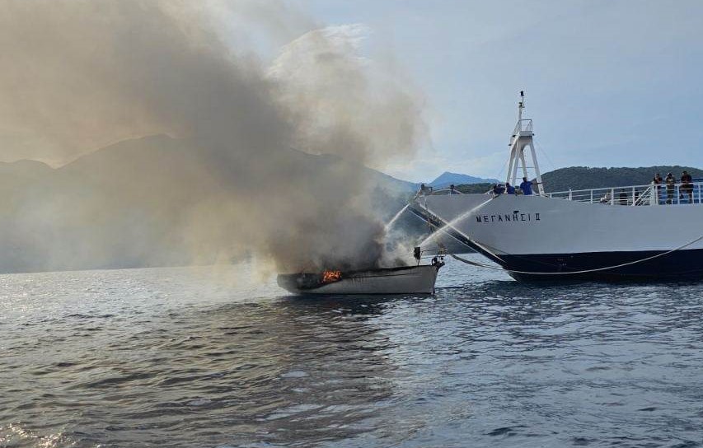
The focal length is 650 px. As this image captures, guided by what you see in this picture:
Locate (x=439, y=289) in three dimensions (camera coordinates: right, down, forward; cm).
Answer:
(616, 455, 4542)

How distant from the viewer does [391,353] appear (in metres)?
18.7

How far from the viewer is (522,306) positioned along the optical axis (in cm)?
2964

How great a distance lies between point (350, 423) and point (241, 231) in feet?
100

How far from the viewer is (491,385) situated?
1425 cm

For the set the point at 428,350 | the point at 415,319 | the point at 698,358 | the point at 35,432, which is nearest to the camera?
the point at 35,432

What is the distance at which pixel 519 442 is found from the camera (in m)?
10.2

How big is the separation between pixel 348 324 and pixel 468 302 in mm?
9607

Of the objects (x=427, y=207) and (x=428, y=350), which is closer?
(x=428, y=350)

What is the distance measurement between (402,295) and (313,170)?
9.17 m

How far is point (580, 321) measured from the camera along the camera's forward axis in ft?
77.6

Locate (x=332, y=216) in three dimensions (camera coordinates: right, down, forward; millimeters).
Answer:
(-1108, -479, 39664)

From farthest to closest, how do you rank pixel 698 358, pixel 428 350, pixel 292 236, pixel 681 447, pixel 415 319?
pixel 292 236 → pixel 415 319 → pixel 428 350 → pixel 698 358 → pixel 681 447

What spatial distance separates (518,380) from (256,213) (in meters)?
27.4

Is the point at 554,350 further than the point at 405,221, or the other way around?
the point at 405,221

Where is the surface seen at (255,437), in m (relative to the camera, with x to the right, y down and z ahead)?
(-1.54, 3.48, 10.99)

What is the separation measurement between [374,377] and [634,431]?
260 inches

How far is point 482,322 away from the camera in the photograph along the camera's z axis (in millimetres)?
25195

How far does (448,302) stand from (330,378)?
19432mm

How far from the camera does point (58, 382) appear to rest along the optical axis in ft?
56.6

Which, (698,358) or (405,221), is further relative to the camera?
(405,221)

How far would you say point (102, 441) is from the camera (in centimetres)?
1128

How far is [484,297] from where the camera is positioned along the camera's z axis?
118 ft
